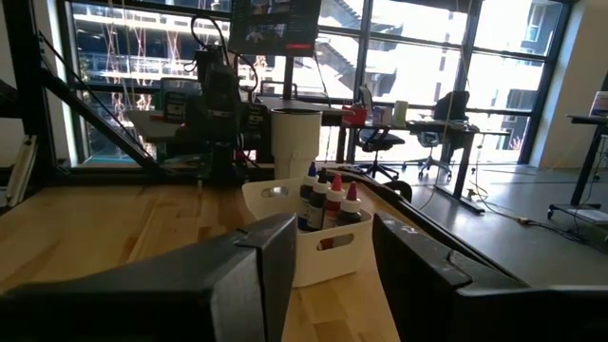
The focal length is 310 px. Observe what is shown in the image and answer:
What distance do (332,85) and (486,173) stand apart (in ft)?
8.331

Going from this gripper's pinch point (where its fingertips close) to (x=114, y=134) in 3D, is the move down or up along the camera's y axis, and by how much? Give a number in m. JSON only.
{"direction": "up", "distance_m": 0.098}

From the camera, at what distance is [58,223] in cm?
49.9

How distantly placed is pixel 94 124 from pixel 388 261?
72.8 cm

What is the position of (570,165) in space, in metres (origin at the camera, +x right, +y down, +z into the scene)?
(3.809, -0.089, 4.456)

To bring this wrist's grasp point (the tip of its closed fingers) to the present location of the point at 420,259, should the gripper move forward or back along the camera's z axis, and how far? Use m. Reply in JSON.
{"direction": "back", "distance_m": 0.039}

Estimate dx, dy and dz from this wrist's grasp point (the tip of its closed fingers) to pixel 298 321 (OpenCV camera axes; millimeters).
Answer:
(-23, 148, 233)

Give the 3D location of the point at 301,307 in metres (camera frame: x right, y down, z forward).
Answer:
(-0.010, 0.161, 0.366)

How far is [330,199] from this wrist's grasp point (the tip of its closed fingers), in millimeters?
361

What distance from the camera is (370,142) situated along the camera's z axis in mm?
3158

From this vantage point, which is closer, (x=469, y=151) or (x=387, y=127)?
(x=387, y=127)

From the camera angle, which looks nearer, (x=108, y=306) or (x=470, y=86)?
(x=108, y=306)

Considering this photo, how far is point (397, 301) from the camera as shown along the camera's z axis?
0.085m

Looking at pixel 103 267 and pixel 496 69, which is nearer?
pixel 103 267

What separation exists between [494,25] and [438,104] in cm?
151.2

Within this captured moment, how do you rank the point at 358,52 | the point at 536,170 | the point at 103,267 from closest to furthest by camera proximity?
the point at 103,267
the point at 358,52
the point at 536,170

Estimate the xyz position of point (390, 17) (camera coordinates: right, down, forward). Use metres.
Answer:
(0.946, -1.798, 3.571)

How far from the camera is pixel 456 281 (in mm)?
60

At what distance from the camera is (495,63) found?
4.051 m

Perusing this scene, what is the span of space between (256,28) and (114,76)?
2405mm

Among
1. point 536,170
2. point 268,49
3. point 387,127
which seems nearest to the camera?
point 268,49

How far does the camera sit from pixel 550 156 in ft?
14.371

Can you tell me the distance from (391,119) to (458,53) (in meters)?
1.779

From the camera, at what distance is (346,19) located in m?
3.410

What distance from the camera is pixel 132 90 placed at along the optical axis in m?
2.995

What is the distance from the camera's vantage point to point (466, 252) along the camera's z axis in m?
0.496

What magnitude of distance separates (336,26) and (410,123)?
140.0cm
